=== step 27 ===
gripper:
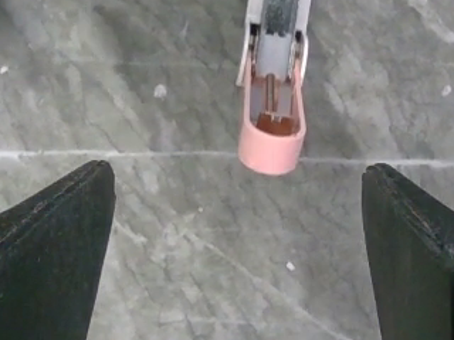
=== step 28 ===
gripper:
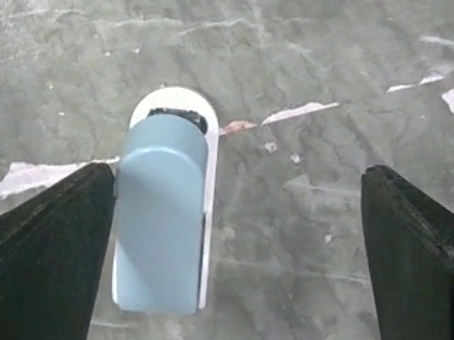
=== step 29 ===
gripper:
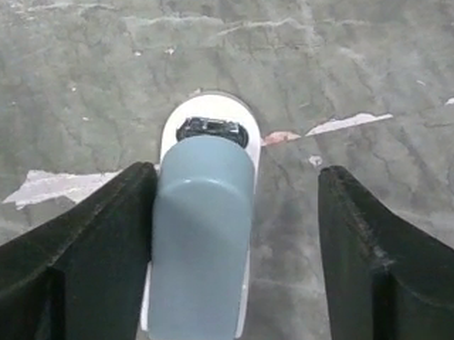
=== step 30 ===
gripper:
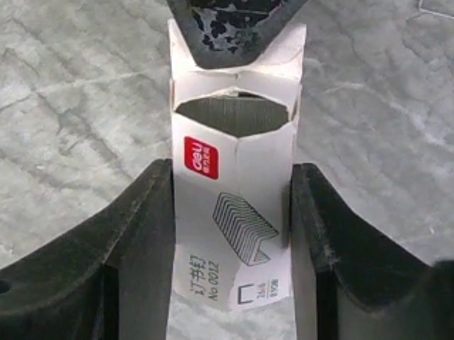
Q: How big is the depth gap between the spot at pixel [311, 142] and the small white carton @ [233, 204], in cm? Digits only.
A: 4.8
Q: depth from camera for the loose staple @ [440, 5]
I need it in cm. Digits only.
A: 16.4
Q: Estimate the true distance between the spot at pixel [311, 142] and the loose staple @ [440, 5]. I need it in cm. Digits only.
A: 5.3
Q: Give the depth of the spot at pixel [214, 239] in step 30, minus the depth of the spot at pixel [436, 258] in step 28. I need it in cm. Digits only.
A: 5.3
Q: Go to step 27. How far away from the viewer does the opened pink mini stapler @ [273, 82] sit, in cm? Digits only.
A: 25.0
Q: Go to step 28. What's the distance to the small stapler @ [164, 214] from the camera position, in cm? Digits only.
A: 15.4
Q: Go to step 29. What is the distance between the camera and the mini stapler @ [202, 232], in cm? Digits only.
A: 13.7
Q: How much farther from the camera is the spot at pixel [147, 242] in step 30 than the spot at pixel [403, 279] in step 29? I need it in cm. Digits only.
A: 4.4
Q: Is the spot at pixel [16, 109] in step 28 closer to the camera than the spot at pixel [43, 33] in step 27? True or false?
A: true
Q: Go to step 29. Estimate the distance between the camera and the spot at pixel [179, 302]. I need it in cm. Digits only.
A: 14.6
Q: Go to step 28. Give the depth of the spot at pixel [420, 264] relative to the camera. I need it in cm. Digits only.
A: 9.4
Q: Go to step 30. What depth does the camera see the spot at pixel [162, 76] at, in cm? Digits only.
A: 16.7
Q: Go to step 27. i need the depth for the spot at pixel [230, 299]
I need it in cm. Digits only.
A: 28.7
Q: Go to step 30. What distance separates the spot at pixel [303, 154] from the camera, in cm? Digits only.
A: 18.2
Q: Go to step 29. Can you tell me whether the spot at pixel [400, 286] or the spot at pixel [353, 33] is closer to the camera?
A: spot at pixel [400, 286]
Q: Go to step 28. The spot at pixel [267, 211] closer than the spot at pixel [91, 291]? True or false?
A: false
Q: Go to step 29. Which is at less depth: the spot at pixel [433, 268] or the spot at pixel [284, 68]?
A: spot at pixel [433, 268]
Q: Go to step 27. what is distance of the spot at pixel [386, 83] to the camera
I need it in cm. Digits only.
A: 27.8
